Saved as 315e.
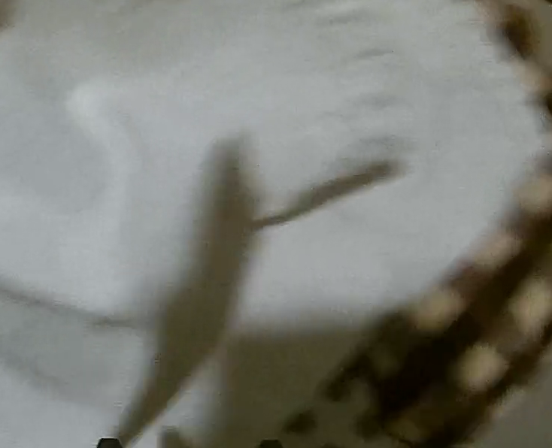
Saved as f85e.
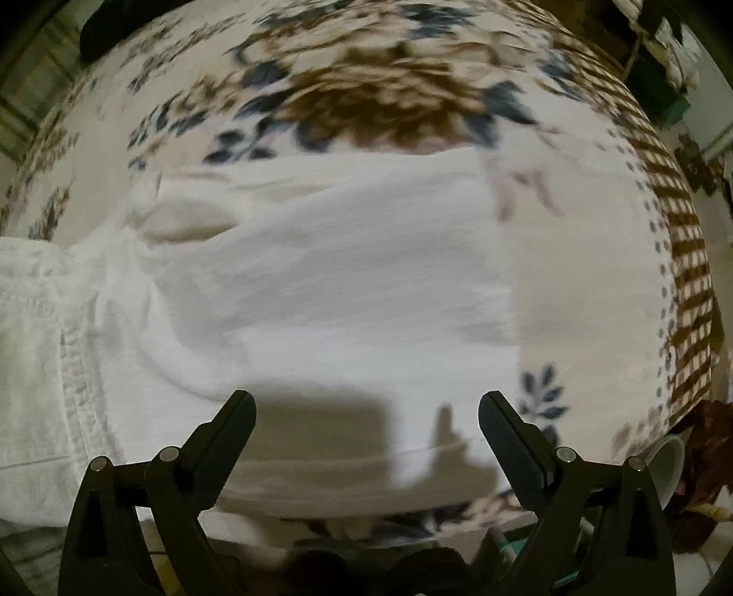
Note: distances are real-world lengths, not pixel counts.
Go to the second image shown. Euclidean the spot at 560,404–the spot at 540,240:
13.5 cm
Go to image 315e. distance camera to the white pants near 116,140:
15.8 cm
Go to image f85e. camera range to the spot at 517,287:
19.5 cm
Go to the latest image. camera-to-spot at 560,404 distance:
18.3 cm
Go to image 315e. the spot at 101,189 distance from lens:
15.7 cm
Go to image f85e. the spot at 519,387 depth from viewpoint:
18.6 cm
